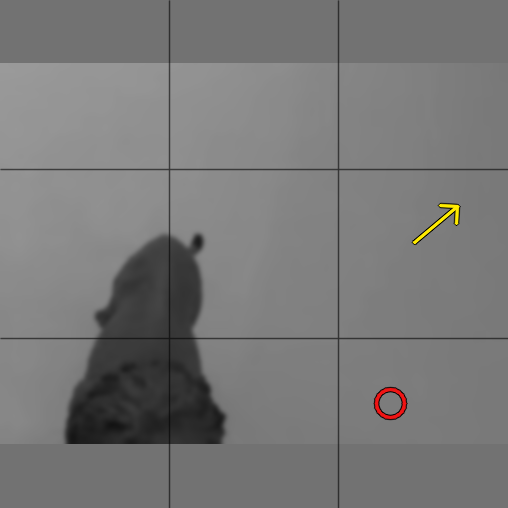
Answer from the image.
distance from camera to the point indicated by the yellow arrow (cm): 30.3
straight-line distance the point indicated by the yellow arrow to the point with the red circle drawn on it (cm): 11.2
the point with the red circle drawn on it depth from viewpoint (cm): 22.5
